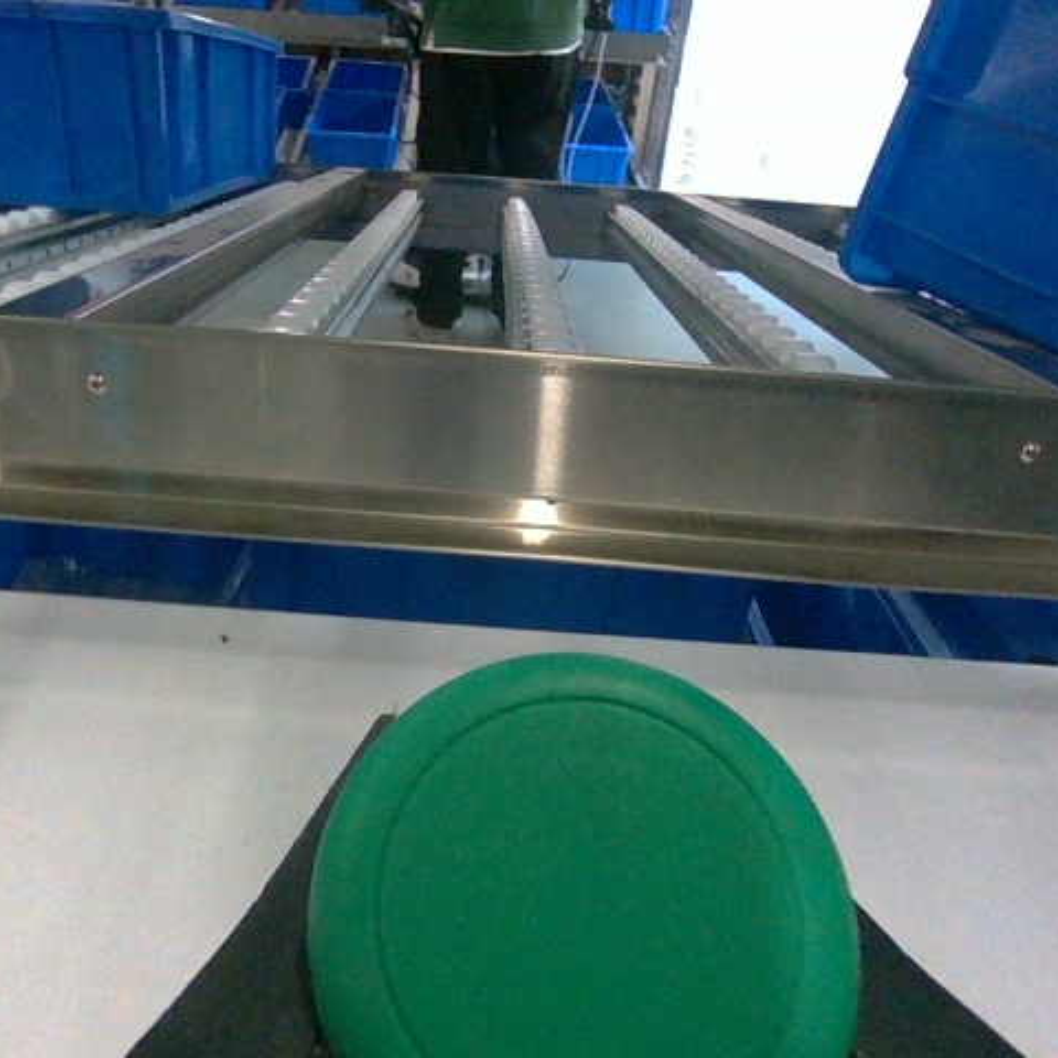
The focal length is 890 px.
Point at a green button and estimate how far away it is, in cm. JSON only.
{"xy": [585, 838], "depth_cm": 6.5}
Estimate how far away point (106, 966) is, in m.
0.32
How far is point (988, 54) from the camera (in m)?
0.48
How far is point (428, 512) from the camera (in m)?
0.41
